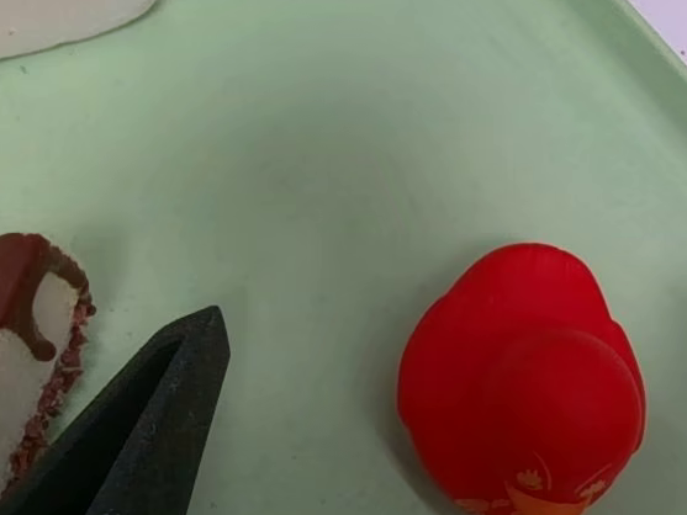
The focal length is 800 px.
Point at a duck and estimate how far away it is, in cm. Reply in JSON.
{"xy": [522, 386], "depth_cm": 12.3}
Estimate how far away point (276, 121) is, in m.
0.167
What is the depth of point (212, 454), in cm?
14.5
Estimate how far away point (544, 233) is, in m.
0.175
